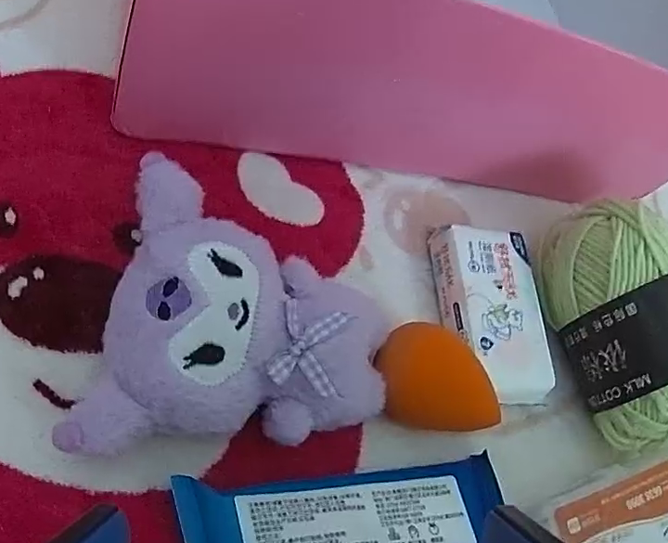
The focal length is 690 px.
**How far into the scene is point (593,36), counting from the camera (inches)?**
16.2 in

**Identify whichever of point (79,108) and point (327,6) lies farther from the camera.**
Point (79,108)

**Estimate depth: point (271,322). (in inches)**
9.0 in

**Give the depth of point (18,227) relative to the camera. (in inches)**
9.6 in

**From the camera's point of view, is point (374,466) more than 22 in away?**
No

